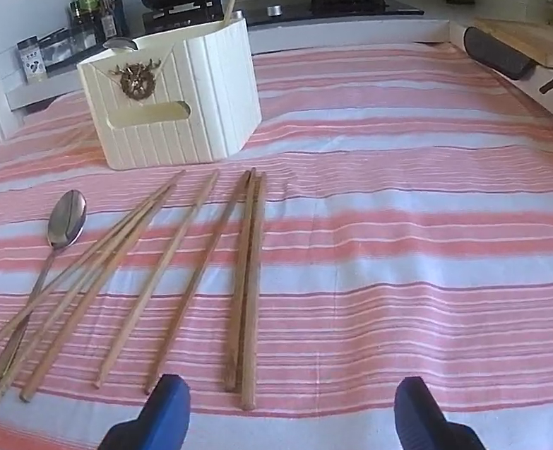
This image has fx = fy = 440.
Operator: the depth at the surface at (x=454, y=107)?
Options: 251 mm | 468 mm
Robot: 468 mm
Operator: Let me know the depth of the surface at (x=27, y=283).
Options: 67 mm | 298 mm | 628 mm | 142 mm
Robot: 298 mm
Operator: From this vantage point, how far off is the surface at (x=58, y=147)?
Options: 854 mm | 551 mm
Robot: 551 mm
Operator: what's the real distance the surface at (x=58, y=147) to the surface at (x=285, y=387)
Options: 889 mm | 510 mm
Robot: 510 mm
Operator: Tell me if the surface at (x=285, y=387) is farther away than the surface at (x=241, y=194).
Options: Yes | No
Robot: No
